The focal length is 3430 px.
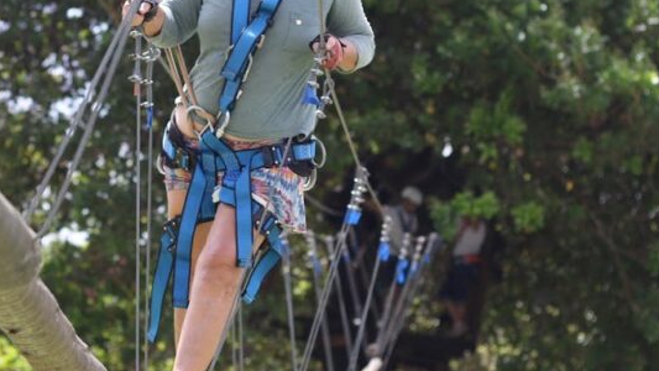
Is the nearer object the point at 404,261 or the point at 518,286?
the point at 404,261

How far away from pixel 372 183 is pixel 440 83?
300 cm

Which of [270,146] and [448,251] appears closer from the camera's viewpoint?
[270,146]

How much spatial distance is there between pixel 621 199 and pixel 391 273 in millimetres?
1503

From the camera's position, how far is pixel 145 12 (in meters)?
7.83

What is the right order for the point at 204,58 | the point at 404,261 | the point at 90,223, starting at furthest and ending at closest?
the point at 90,223
the point at 404,261
the point at 204,58

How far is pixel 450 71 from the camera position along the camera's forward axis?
19406 mm

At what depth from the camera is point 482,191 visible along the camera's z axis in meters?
20.2

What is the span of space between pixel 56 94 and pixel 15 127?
400 millimetres

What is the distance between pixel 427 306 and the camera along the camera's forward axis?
82.4ft

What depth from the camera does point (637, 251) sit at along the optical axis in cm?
2151

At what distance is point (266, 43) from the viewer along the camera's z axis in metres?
8.22

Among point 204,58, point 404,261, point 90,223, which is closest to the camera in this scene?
point 204,58

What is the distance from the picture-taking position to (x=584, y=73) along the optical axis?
18234 mm

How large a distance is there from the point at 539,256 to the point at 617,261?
2325mm

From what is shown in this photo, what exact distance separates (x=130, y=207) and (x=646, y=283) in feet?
11.4

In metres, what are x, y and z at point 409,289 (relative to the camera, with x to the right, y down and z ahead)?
(0.46, 0.60, 19.74)

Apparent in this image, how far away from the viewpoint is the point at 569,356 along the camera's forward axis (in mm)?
23307

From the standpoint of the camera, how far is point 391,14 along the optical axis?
1959cm

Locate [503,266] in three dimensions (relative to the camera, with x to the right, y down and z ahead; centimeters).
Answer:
(123, 57, 2427)

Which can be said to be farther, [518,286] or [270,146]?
[518,286]

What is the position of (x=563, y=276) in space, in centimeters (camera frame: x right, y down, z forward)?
(160, 62, 2358)

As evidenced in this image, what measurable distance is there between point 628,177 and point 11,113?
3968 millimetres
